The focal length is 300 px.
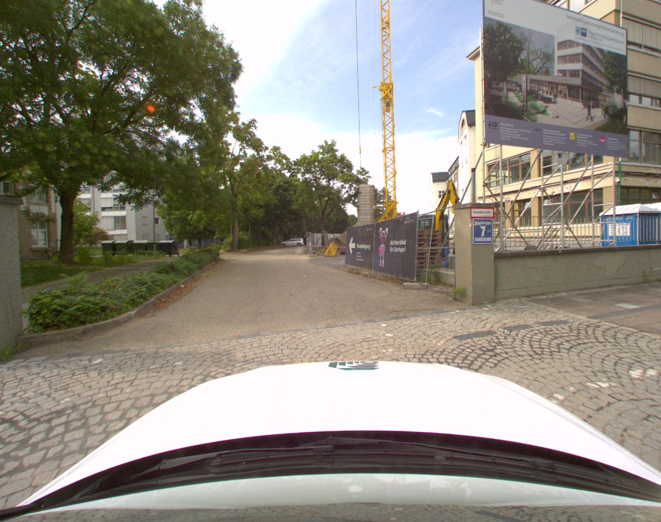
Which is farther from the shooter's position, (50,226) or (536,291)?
(50,226)

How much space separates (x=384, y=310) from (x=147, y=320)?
4408 mm

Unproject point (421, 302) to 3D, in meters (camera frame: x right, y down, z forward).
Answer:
(1.97, 0.88, 6.45)

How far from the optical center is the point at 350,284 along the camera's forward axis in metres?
9.49

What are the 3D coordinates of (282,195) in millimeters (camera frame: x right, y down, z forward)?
(-6260, -8724, 41138)

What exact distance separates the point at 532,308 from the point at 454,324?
78.5 inches

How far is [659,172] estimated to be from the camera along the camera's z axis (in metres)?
20.7

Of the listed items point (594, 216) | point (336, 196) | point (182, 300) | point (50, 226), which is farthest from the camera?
point (336, 196)

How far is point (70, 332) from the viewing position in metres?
4.71

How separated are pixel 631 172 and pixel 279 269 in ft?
82.6

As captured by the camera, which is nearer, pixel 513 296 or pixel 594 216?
pixel 513 296

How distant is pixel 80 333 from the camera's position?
474 centimetres

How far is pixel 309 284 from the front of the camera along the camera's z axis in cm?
989

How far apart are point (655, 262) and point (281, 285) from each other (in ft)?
34.1

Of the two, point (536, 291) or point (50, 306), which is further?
point (536, 291)

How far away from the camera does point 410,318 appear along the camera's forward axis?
546cm

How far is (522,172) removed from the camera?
26.9 meters

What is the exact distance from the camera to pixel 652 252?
293 inches

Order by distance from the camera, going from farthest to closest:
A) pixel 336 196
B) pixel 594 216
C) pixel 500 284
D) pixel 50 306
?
pixel 336 196 → pixel 594 216 → pixel 500 284 → pixel 50 306

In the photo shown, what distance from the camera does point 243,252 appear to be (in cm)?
3079

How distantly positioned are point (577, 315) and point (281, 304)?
18.9 ft

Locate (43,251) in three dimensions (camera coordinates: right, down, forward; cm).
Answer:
(-2340, -84, 2652)

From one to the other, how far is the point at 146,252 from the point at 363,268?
20121 millimetres
